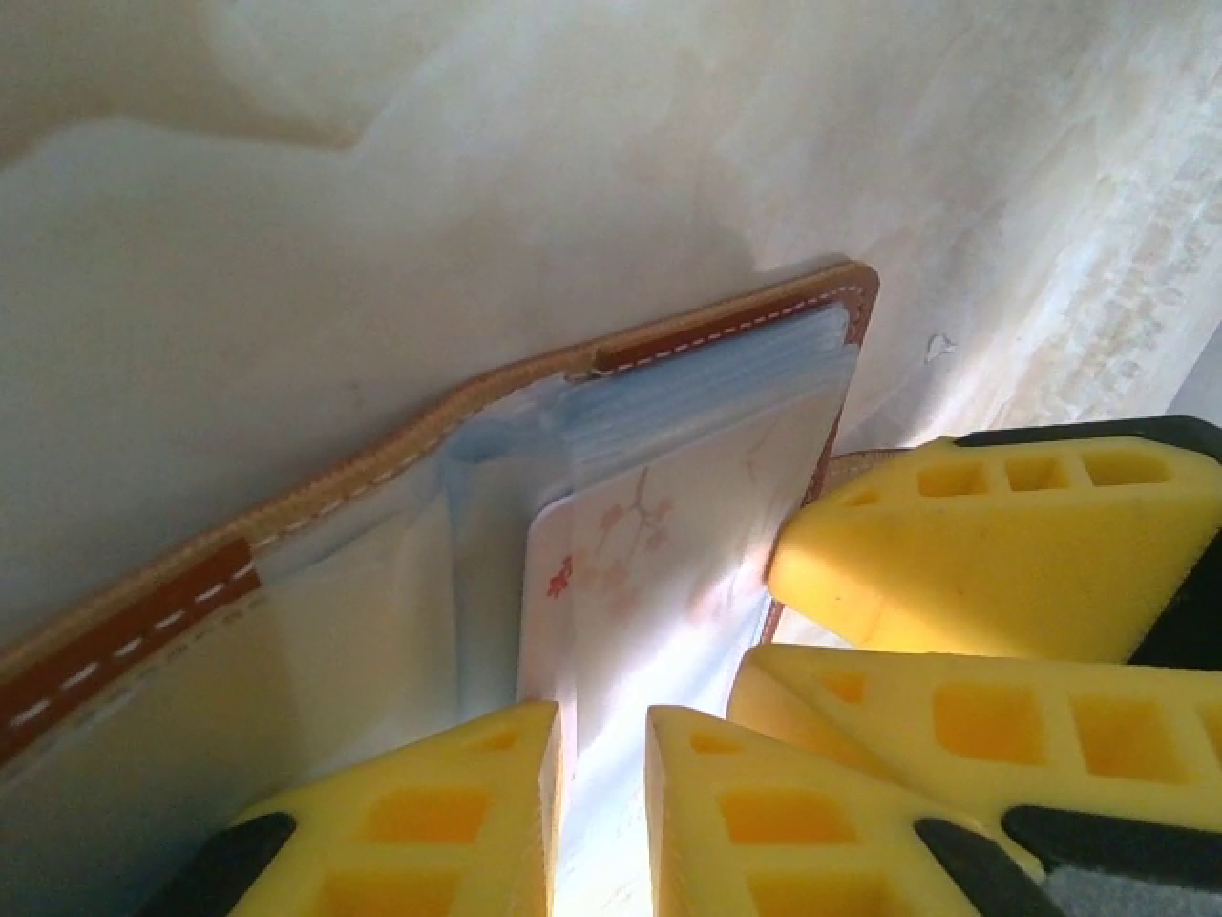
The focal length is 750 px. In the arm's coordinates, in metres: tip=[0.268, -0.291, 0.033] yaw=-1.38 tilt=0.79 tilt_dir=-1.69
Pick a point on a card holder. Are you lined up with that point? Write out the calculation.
Card holder: at (294, 644)
Going straight down, the gripper lands at: (569, 705)
Error right in the picture ≈ -0.027 m
Error up in the picture ≈ 0.029 m
Picture right, in the arm's axes = (cos(yaw), sin(yaw)) = (cos(-1.38), sin(-1.38)) = (0.190, -0.982)
Picture up, in the arm's axes = (-sin(yaw), cos(yaw)) = (0.982, 0.190)
Move = error right × picture right + error up × picture up = -0.027 × (0.190, -0.982) + 0.029 × (0.982, 0.190) = (0.023, 0.032) m
Goal = tip + move = (0.268, -0.291) + (0.023, 0.032) = (0.291, -0.259) m
Distance to move = √(0.023² + 0.032²) = 0.039 m
Lined up (within 0.02 m)? 0.039 ≥ 0.02, so no
